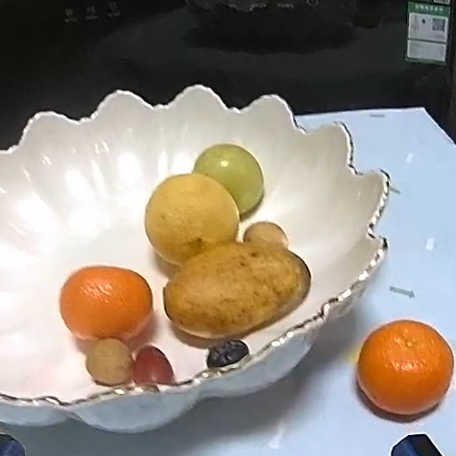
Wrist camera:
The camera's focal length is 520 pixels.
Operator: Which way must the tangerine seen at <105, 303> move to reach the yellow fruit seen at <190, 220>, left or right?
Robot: right
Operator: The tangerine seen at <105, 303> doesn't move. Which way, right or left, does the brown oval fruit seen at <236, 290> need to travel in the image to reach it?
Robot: left
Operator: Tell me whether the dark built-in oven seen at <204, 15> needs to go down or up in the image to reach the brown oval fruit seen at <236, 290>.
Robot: down
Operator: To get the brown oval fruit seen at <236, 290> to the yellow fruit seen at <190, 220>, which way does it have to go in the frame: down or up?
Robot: up
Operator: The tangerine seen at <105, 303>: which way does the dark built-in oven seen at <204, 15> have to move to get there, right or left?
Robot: left
